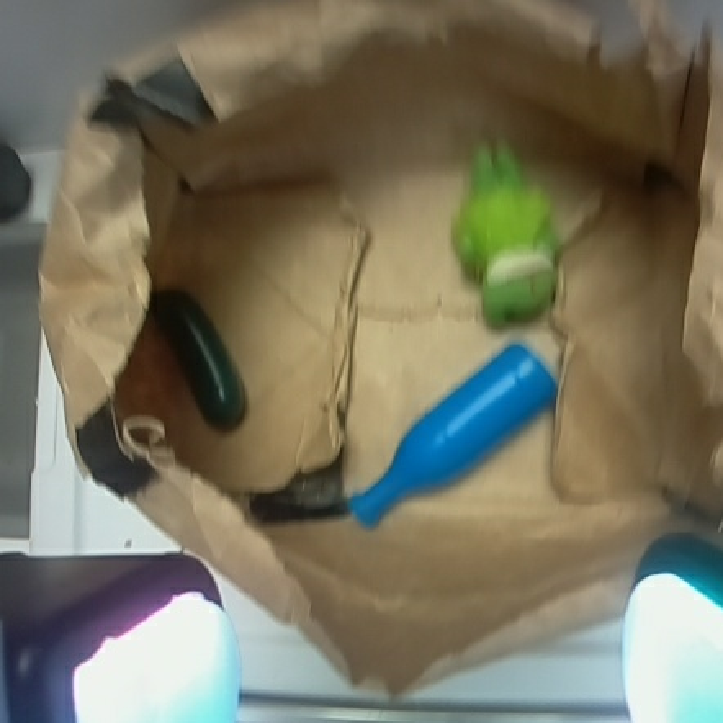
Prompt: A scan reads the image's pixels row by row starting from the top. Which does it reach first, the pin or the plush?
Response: the plush

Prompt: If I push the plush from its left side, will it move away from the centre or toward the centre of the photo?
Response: away from the centre

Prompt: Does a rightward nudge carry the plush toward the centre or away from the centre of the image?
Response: away from the centre

